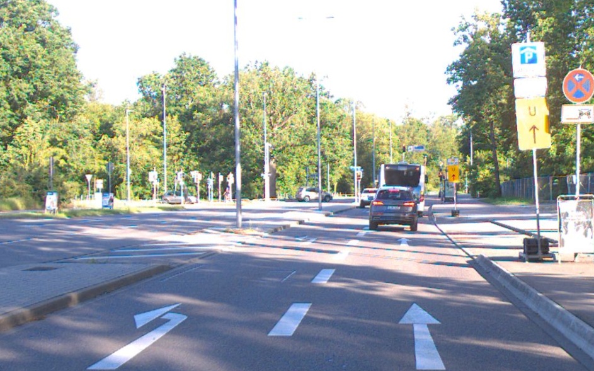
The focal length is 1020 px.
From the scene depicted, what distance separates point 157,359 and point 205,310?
346 centimetres

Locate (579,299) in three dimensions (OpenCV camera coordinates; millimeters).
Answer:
(3325, 1283, 11717)

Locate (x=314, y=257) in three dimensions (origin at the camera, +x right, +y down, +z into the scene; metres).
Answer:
(0.38, 1.47, 21.76)

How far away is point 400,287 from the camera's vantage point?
15.0m

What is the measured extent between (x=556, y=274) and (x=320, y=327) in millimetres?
5563

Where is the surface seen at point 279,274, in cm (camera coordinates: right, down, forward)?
(-29, 145, 1739)

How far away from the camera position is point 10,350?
949cm

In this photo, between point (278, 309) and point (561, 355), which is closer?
point (561, 355)

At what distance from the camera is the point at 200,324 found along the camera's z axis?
11178 mm

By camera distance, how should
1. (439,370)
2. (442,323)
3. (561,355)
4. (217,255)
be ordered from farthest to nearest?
(217,255) > (442,323) > (561,355) > (439,370)

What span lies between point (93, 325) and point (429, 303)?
14.0ft

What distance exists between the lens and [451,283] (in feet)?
51.2

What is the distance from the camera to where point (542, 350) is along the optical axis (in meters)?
9.17

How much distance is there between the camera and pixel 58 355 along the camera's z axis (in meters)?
9.12

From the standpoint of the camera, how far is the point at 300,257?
71.5ft

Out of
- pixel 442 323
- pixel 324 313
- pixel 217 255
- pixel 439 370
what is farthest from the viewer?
pixel 217 255

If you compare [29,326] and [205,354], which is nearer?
[205,354]

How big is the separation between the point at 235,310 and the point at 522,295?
4206 millimetres

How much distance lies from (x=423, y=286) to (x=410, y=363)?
689cm

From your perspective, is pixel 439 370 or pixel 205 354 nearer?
pixel 439 370

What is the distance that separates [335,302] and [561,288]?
9.70ft

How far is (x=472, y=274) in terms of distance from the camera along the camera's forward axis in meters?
17.5

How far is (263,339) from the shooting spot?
10.1 meters
